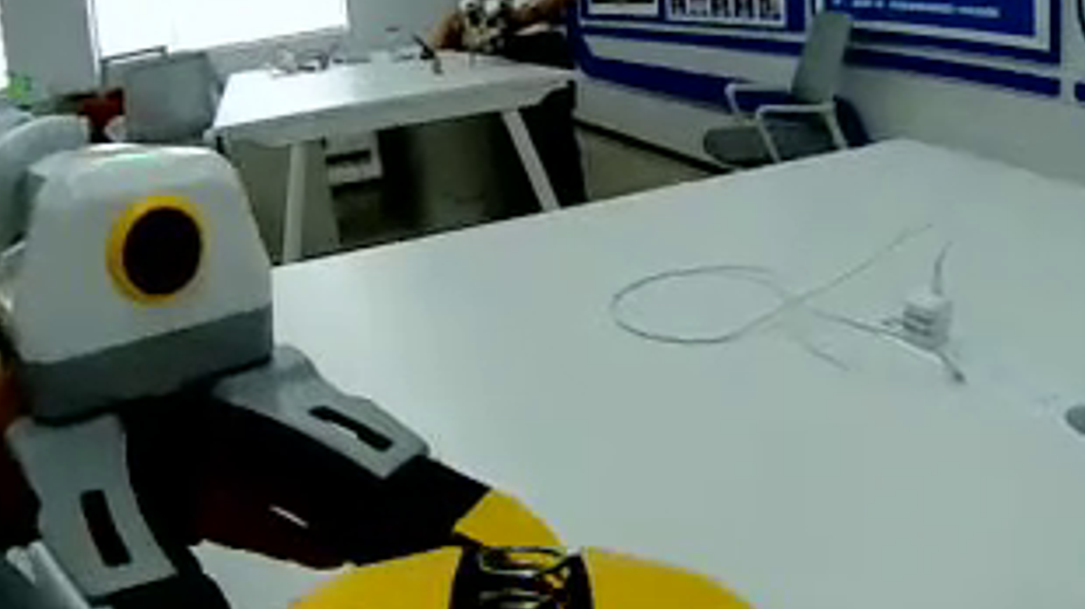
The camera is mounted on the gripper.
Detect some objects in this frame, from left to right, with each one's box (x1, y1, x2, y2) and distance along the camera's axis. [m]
- gray mesh chair: [108, 52, 220, 147]; 3.224 m
- white table: [214, 52, 574, 262]; 2.176 m
- gray mesh chair: [704, 10, 850, 168]; 2.641 m

